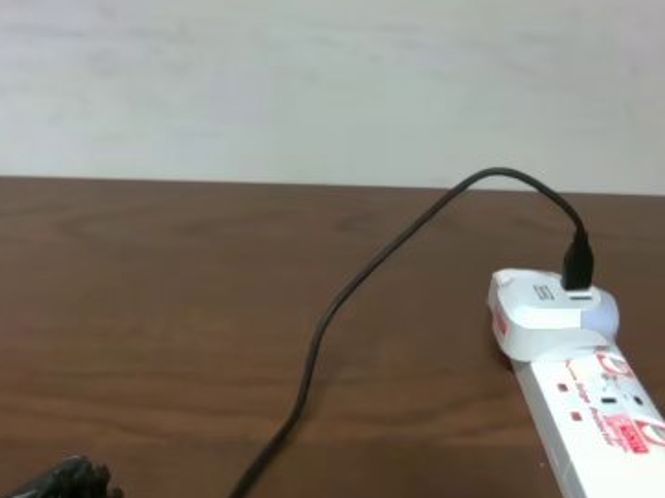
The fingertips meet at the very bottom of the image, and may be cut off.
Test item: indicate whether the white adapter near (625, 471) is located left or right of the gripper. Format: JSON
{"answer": "right"}

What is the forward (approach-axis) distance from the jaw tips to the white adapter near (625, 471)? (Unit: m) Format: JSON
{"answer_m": 0.144}

